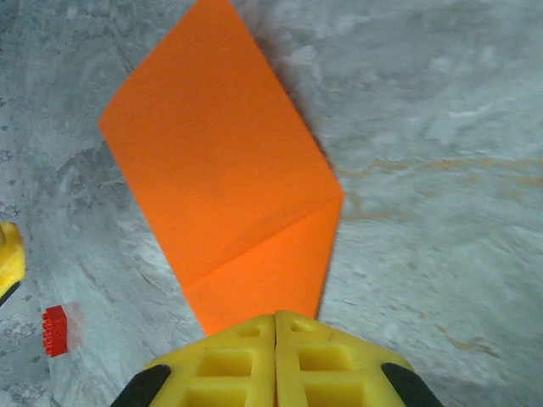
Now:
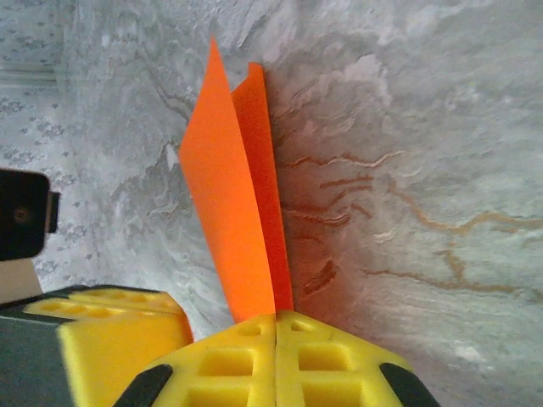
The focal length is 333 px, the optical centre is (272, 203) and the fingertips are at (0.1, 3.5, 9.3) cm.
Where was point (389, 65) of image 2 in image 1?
[322, 54]
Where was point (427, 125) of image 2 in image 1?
[343, 98]
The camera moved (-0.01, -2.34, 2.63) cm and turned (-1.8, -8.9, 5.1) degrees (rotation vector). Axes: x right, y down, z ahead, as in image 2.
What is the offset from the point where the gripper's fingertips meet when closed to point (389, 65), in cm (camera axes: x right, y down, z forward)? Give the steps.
Same point in image 1: (322, 54)
Lens distortion: small
Corrected for the turn = (322, 54) rotated by (1.8, 8.9, -5.1) degrees = (363, 30)
Shift in y = 30 - 65 = -35 px
Pixels from centre = 30 - 203 = -173 px
Depth = (focal length · move down - pixels from centre · move ahead) / shift = (333 · (-2.34) - (-173) · 2.63) / (-35) = (-779.22 - (-454.99)) / (-35) = -324.23 / (-35) = 9.3 cm
Right of the camera = (x - centre x) · depth / focal length = (389 - 272) · 9.3 / 333 = 3.3 cm
Down from the camera = (y - centre y) · depth / focal length = (65 - 203) · 9.3 / 333 = -3.9 cm
From the fingertips = (right, down, depth) - fingertips = (3.3, -3.9, 9.3) - (0.1, 3.5, 9.3) = (3.2, -7.4, 0.0) cm
Between the fingers? no
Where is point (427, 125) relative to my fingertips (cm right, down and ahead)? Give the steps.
Same point in image 1: (343, 98)
Lens distortion: small
Corrected for the turn = (343, 98) rotated by (1.8, 8.9, -5.1) degrees = (390, 73)
Shift in y = 73 - 125 = -52 px
Pixels from centre = 73 - 203 = -130 px
Depth = (focal length · move down - pixels from centre · move ahead) / shift = (333 · (-2.34) - (-130) · 2.63) / (-52) = (-779.22 - (-341.9)) / (-52) = -437.32 / (-52) = 8.4 cm
Right of the camera = (x - centre x) · depth / focal length = (427 - 272) · 8.4 / 333 = 3.9 cm
Down from the camera = (y - centre y) · depth / focal length = (125 - 203) · 8.4 / 333 = -2.0 cm
From the fingertips = (right, down, depth) - fingertips = (3.9, -2.0, 8.4) - (0.1, 3.5, 9.3) = (3.8, -5.5, -0.9) cm
Between the fingers? no
